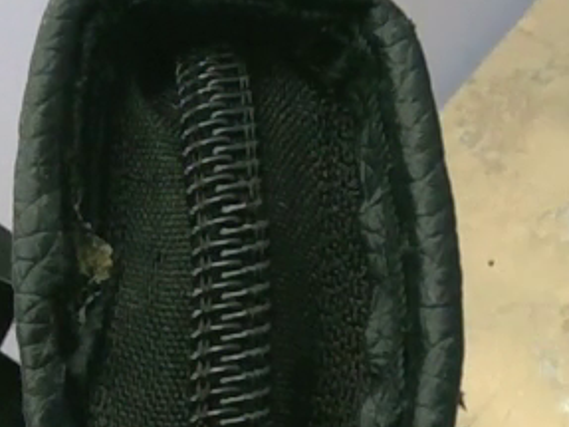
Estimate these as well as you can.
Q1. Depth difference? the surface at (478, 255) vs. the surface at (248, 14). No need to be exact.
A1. 616 millimetres

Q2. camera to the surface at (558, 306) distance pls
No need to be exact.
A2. 618 millimetres

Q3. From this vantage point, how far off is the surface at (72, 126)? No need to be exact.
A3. 74 millimetres

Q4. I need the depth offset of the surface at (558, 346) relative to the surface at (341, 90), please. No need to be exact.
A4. 516 millimetres

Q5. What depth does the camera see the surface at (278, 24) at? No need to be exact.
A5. 80 millimetres

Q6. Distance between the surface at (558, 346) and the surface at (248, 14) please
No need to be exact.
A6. 563 millimetres

